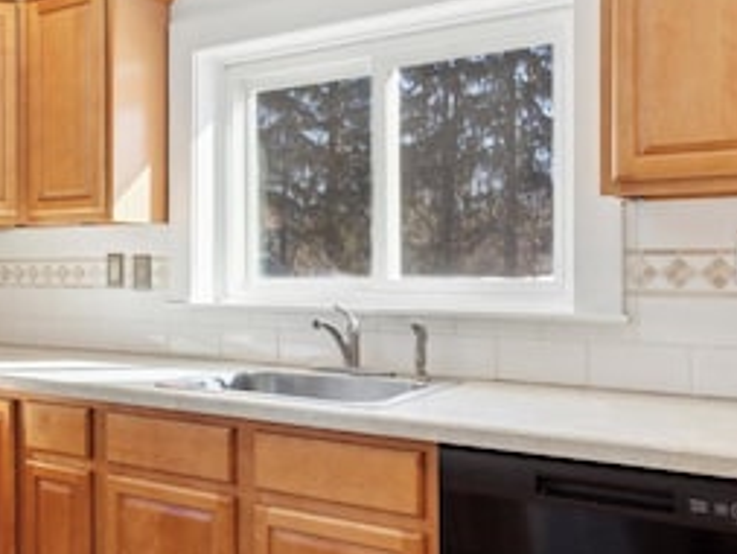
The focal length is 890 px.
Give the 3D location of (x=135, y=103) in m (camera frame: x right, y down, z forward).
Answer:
(-0.76, -0.57, 2.82)

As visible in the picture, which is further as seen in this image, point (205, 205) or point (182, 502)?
point (205, 205)

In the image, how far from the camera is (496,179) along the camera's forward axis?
265cm

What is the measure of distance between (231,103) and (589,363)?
1.42 meters

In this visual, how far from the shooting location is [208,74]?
9.73 ft

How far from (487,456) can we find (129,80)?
5.57ft

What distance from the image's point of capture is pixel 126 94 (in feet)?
9.11

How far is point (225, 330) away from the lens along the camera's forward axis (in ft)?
9.43

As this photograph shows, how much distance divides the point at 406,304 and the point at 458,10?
0.85 metres

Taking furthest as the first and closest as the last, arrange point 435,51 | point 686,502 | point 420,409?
point 435,51 → point 420,409 → point 686,502

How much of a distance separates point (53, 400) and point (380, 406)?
0.94 m

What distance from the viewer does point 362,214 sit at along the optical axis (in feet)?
9.32

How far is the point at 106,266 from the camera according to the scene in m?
3.10

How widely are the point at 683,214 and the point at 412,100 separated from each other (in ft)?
2.81

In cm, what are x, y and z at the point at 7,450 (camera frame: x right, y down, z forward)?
(-102, 49, 238)

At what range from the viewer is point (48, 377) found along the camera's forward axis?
232 centimetres

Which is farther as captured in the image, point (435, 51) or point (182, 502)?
point (435, 51)

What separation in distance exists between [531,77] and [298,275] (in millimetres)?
926

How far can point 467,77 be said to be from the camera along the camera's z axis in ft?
8.82

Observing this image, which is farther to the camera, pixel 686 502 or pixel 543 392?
pixel 543 392

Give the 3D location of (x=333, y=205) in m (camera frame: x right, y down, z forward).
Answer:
(-0.13, -0.23, 2.89)

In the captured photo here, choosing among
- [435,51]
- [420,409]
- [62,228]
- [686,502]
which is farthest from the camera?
[62,228]

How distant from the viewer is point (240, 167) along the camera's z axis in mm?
3012
